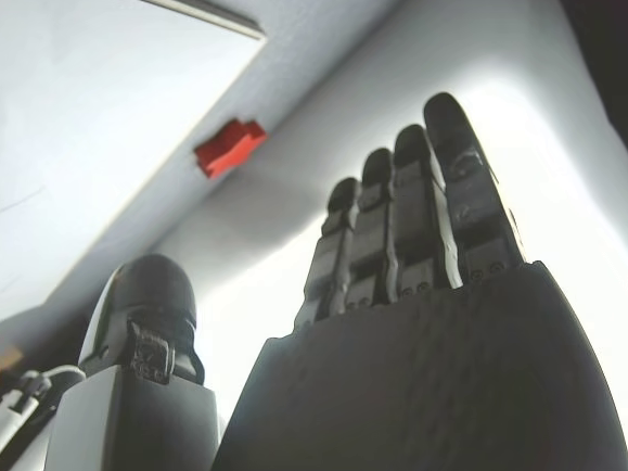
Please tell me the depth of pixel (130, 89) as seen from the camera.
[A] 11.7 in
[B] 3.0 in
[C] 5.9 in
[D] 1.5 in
C
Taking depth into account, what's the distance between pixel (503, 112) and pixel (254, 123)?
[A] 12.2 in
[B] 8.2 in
B
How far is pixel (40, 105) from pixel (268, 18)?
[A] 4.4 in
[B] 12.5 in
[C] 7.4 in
A
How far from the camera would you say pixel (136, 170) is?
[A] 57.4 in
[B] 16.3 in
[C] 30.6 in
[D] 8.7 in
D
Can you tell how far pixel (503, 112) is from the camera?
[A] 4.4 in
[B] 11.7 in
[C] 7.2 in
B
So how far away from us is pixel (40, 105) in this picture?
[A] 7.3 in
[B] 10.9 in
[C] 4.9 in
C
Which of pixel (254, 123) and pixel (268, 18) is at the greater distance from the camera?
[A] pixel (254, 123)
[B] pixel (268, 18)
A
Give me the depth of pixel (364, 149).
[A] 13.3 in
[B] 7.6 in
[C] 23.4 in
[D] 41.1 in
A
